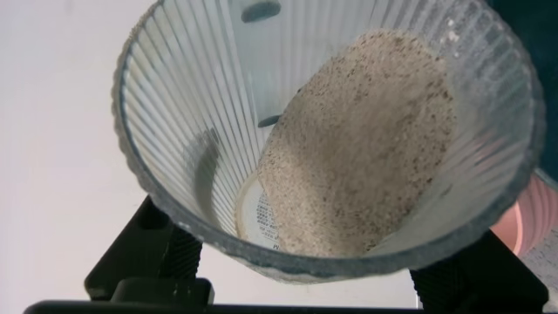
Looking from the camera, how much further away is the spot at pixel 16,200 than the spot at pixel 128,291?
Approximately 23.8 cm.
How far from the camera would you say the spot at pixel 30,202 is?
Approximately 30.1 cm.
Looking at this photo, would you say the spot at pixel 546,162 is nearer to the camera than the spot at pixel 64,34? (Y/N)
Y.
